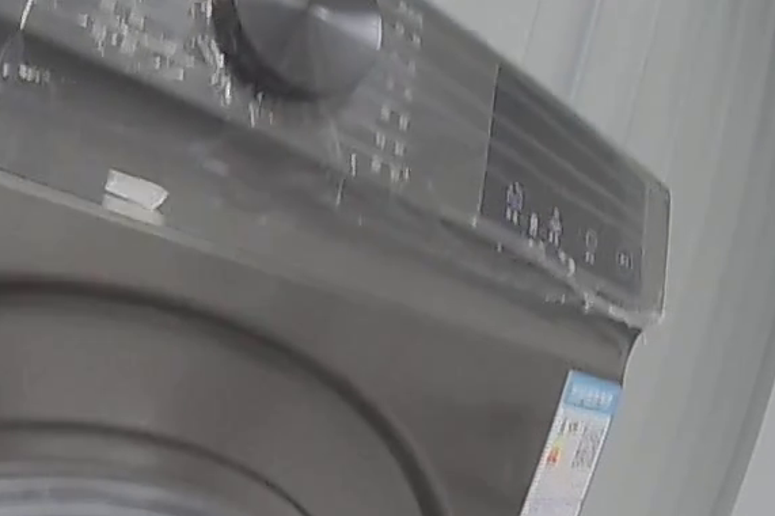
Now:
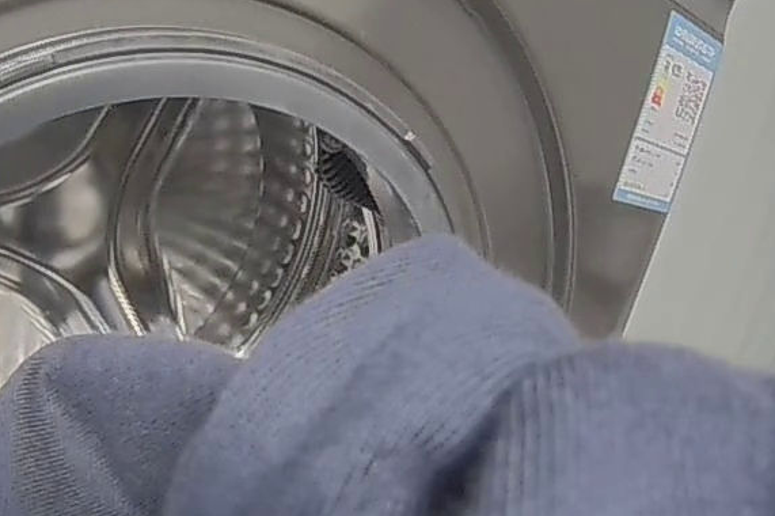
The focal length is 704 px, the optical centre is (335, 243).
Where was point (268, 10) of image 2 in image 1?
[132, 443]
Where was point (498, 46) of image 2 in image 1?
[382, 447]
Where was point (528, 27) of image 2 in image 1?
[414, 427]
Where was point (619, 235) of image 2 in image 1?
out of view
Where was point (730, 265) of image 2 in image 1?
[642, 503]
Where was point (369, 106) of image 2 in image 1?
out of view
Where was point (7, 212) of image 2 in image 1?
out of view
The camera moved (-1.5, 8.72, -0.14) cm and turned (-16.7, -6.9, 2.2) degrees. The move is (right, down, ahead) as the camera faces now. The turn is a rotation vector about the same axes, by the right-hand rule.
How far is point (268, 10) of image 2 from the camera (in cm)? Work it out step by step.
In image 1: (132, 443)
Lens distortion: too large to triangulate
Depth ≈ 25.5 cm
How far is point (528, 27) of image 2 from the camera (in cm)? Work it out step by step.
In image 1: (414, 427)
Lens distortion: too large to triangulate
Depth ≈ 30.5 cm
